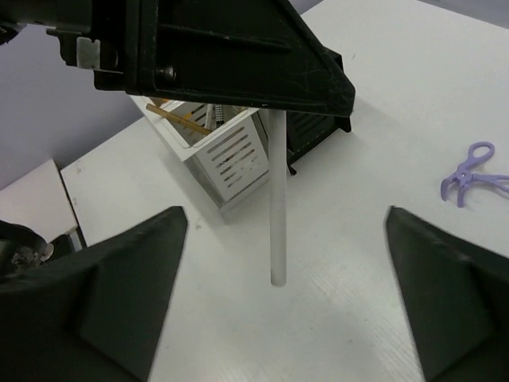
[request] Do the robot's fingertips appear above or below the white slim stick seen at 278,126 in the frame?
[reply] below
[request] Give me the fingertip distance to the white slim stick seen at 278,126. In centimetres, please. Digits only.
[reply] 3.7
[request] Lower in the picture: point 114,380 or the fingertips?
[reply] point 114,380
